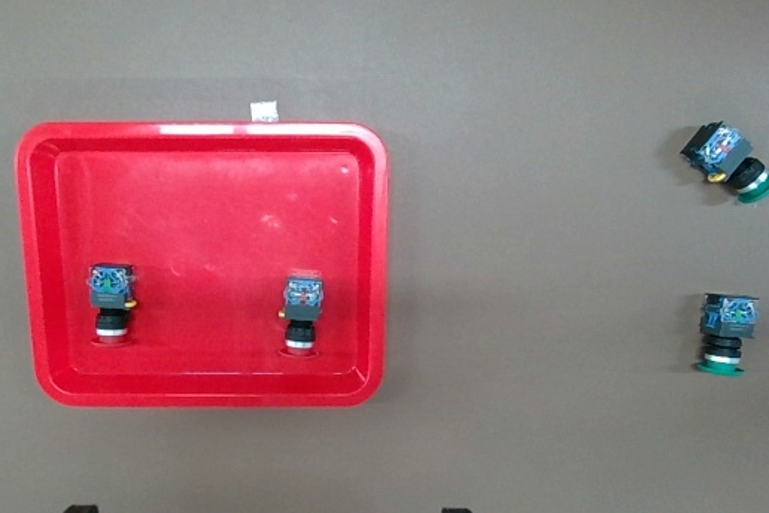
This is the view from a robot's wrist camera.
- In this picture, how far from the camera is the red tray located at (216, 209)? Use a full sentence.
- Measured from the camera, the red tray located at (216, 209) is 54 cm away.
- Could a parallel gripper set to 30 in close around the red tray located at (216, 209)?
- Yes
